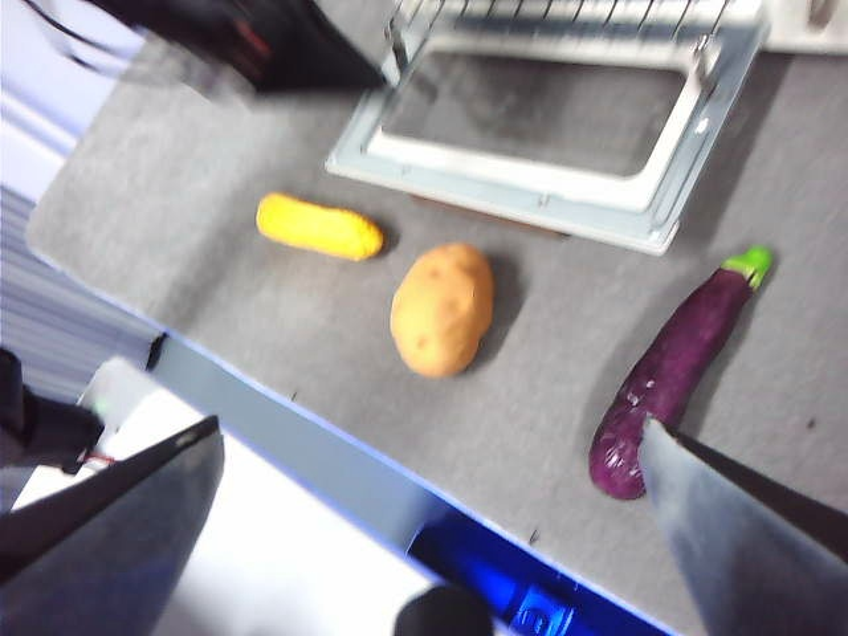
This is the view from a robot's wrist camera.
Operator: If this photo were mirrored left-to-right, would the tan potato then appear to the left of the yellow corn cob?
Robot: Yes.
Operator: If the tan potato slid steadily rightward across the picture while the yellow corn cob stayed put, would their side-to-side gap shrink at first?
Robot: No.
